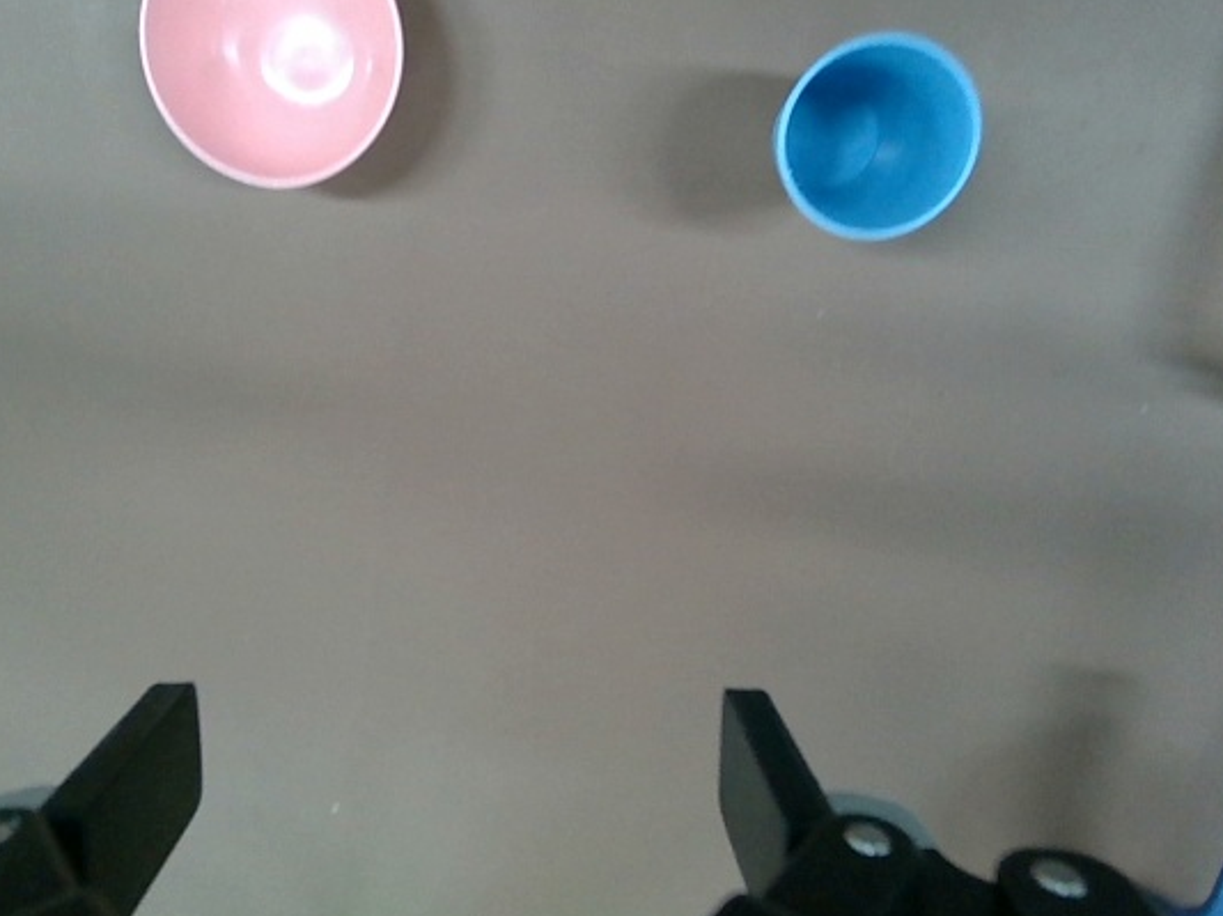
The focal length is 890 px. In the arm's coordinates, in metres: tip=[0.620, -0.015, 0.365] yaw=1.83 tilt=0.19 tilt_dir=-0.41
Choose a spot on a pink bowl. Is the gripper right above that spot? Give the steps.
Pink bowl: pixel (271, 42)
Spot straight below the gripper: (577, 321)
Offset right in the image ≈ -0.167 m
Offset up in the image ≈ 0.157 m
Image right, in the arm's axes = (cos(yaw), sin(yaw)) = (cos(1.83), sin(1.83)) = (-0.256, 0.967)
Image up, in the arm's axes = (-sin(yaw), cos(yaw)) = (-0.967, -0.256)
Move = offset right × image right + offset up × image up = -0.167 × (-0.256, 0.967) + 0.157 × (-0.967, -0.256) = (-0.109, -0.202) m
Goal = tip + move = (0.620, -0.015) + (-0.109, -0.202) = (0.511, -0.217) m
Length of the move = √((-0.109)² + (-0.202)²) = 0.230 m
Lined up (within 0.02 m)? 0.230 ≥ 0.02, so no
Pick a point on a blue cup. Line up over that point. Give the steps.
Blue cup: pixel (879, 136)
Spot straight below the gripper: (577, 321)
Offset right in the image ≈ 0.161 m
Offset up in the image ≈ 0.103 m
Image right, in the arm's axes = (cos(yaw), sin(yaw)) = (cos(1.83), sin(1.83)) = (-0.256, 0.967)
Image up, in the arm's axes = (-sin(yaw), cos(yaw)) = (-0.967, -0.256)
Move = offset right × image right + offset up × image up = 0.161 × (-0.256, 0.967) + 0.103 × (-0.967, -0.256) = (-0.141, 0.129) m
Goal = tip + move = (0.620, -0.015) + (-0.141, 0.129) = (0.479, 0.114) m
Length of the move = √((-0.141)² + 0.129²) = 0.191 m
Lined up already (within 0.02 m)? 0.191 ≥ 0.02, so no
